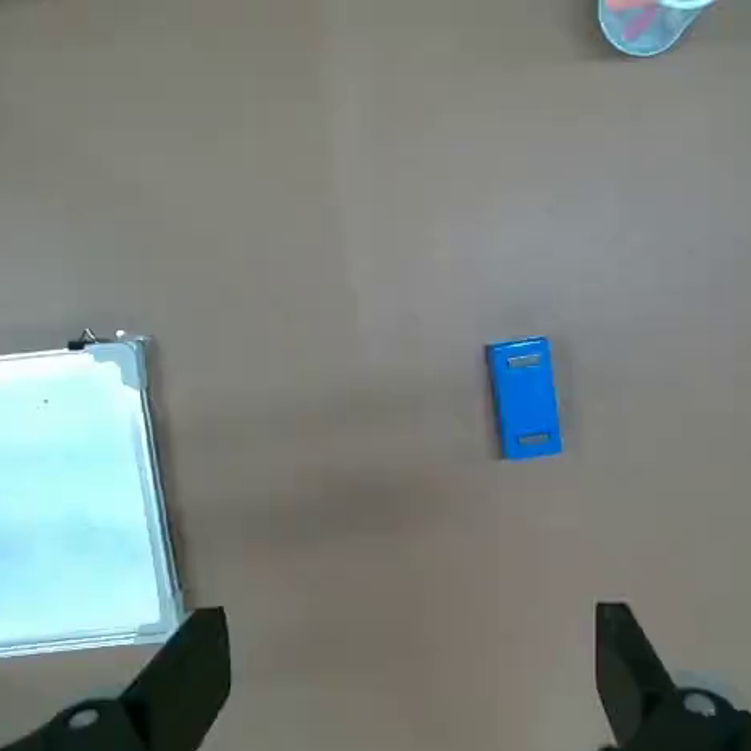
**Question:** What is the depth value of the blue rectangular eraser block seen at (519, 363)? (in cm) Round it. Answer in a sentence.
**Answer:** From where the picture was taken, the blue rectangular eraser block seen at (519, 363) is about 56 cm away.

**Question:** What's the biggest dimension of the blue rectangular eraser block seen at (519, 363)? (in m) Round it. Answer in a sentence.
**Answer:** The maximum extent of the blue rectangular eraser block seen at (519, 363) is roughly 0.11 m.

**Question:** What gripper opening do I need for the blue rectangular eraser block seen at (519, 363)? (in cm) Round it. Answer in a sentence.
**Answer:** The blue rectangular eraser block seen at (519, 363) is approximately 5 cm in width.

